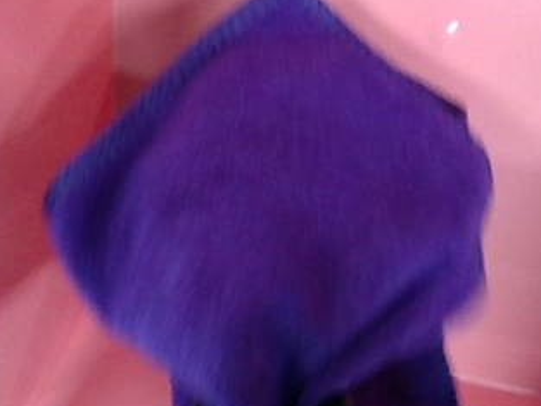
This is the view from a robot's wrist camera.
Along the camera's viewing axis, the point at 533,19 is 21.3 centimetres out.
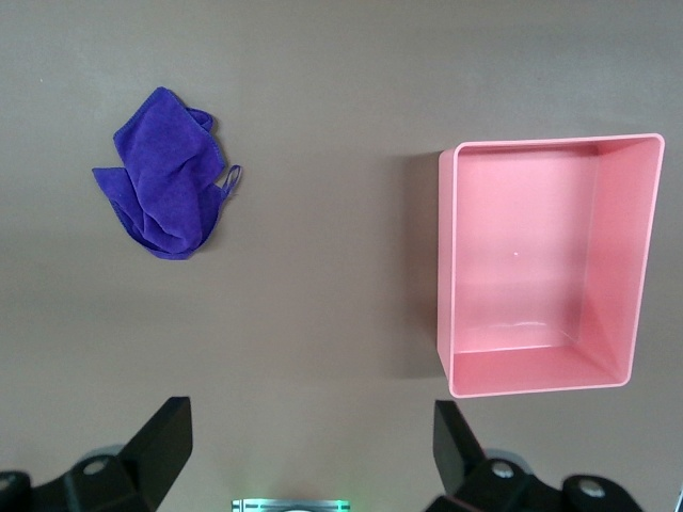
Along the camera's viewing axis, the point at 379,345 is 62.9 centimetres out.
